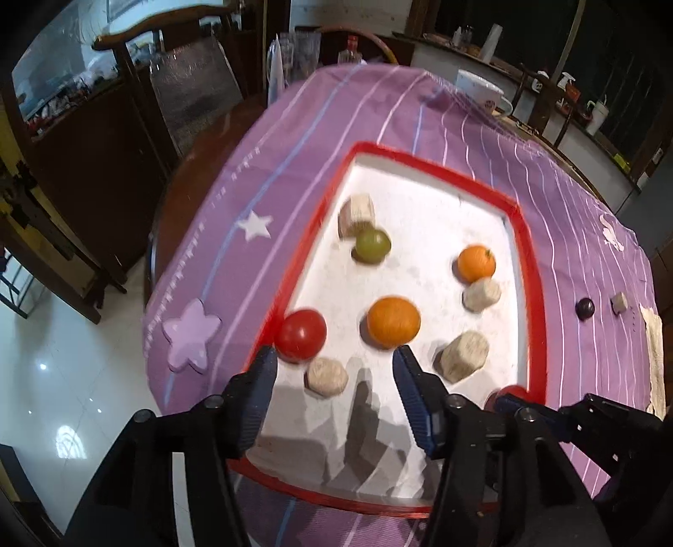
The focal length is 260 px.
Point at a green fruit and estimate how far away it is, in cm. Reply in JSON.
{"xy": [371, 245], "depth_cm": 18.9}
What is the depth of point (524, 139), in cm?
45.0
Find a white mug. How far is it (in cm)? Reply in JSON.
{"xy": [484, 93], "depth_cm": 32.1}
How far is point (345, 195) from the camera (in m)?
0.24
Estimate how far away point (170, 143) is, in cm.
43.7
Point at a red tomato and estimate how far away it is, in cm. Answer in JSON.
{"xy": [302, 335], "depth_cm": 14.5}
